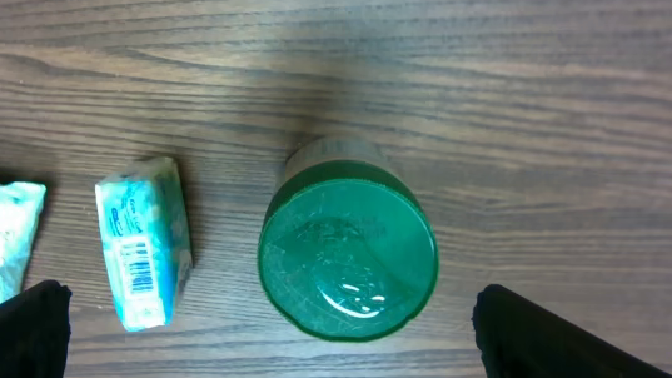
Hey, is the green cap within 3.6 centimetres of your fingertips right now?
No
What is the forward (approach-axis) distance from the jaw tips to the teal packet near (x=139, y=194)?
8.8 centimetres
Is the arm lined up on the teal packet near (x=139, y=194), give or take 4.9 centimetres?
No
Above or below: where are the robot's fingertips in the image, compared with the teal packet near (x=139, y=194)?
Below
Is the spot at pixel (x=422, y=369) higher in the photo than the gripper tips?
No
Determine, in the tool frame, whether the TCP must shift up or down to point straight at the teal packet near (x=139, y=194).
Down
